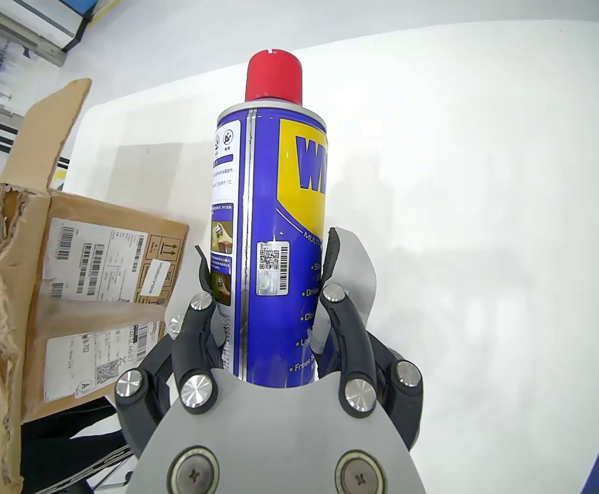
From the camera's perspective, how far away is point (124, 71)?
6.550 feet

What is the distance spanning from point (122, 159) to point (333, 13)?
1271mm

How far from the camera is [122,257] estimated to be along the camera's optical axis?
0.910ft

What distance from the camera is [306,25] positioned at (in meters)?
1.093

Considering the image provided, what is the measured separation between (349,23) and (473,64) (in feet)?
3.885

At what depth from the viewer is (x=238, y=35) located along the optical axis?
4.341ft

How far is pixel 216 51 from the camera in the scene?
4.613 feet

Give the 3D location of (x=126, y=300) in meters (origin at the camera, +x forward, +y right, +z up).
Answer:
(0.296, -0.198, -0.069)

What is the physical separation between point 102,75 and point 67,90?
3.036 meters

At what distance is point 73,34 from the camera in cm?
284.9

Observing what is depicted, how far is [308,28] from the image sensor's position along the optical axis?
3.562 feet

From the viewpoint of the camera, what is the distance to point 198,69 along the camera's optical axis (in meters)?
1.474

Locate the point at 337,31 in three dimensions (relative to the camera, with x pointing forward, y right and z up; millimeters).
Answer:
(1005, 281, 1034)

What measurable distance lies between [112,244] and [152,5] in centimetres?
296.4

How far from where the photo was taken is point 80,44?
277.9 centimetres

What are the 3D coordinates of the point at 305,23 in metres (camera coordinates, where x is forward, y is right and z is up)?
(1.097, 0.140, 1.166)

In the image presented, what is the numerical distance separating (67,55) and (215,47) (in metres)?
3.363
